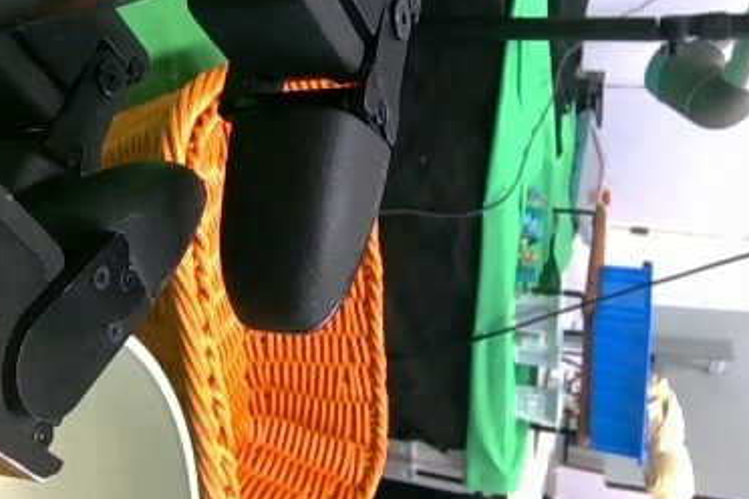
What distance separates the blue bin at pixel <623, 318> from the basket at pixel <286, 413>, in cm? 72.7 cm
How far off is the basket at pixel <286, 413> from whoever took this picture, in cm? 50.0 cm
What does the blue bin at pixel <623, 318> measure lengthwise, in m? 0.259 m
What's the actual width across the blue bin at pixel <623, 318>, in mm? 73 mm
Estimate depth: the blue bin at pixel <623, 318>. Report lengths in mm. 1072 mm
